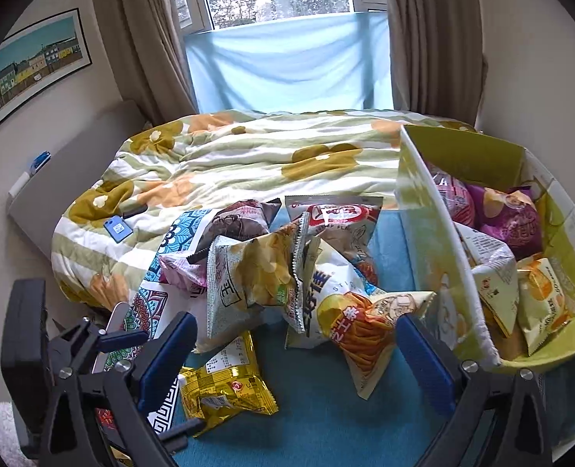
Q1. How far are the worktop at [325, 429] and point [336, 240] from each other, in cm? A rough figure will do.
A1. 19 cm

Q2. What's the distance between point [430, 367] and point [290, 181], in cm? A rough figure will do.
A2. 68 cm

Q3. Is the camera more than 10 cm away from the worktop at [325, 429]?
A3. yes

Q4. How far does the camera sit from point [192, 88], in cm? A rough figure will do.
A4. 121 cm

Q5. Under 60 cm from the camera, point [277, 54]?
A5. no

